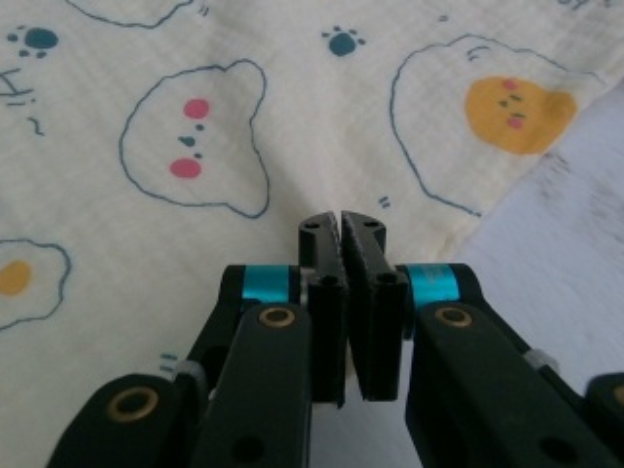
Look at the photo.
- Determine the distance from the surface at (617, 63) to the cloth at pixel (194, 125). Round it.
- About 16 centimetres.
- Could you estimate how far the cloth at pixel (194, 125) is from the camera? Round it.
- 13 centimetres from the camera.
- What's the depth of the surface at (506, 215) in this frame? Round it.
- The camera is 13 centimetres from the surface at (506, 215).
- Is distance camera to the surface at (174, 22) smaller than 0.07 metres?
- no
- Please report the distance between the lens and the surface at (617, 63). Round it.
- About 16 centimetres from the camera.
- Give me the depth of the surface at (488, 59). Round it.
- It's 16 centimetres away.
